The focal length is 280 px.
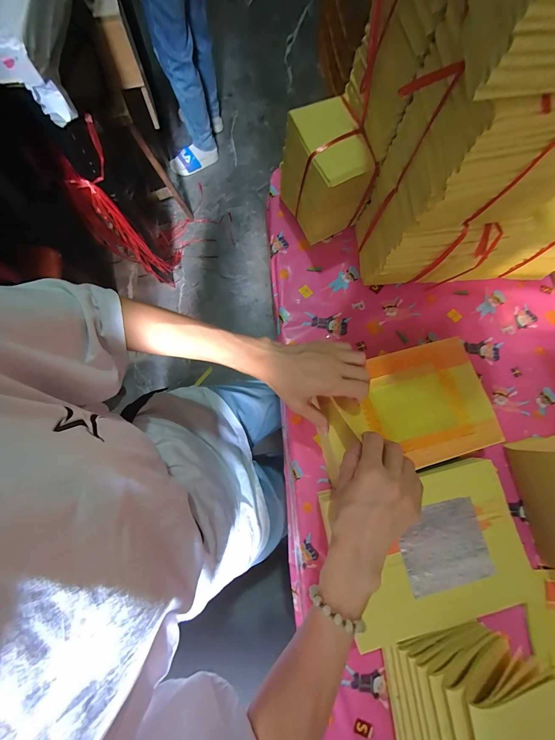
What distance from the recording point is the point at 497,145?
236 millimetres

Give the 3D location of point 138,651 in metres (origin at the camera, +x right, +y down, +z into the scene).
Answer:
(-0.098, 0.198, 0.201)

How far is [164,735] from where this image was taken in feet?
0.768

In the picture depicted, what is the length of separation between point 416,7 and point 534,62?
0.538 feet

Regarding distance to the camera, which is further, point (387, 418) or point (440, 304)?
point (440, 304)

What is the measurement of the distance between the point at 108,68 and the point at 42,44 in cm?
31.5

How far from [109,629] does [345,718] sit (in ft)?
1.237

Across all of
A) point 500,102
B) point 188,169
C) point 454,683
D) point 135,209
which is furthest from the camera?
point 188,169

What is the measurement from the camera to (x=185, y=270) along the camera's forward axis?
1.299 meters

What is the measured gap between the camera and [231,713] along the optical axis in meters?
0.274

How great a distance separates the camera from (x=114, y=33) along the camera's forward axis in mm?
784

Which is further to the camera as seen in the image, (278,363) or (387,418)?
(387,418)

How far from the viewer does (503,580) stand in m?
0.344

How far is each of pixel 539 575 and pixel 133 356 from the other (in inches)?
50.19

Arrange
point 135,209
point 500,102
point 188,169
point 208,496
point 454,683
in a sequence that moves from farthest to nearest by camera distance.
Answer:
point 188,169 → point 135,209 → point 208,496 → point 454,683 → point 500,102

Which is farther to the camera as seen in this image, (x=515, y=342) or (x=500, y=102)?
(x=515, y=342)

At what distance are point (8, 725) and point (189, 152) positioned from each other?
1.687 m

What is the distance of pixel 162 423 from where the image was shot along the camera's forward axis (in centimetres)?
48.8

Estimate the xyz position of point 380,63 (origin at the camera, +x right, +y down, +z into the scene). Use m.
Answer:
(0.117, -0.346, 0.322)

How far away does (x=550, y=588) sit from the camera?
396 millimetres

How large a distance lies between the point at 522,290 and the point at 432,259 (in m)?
0.228

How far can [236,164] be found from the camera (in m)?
1.358

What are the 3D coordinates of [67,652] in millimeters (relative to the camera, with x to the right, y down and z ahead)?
(-120, 162, 163)
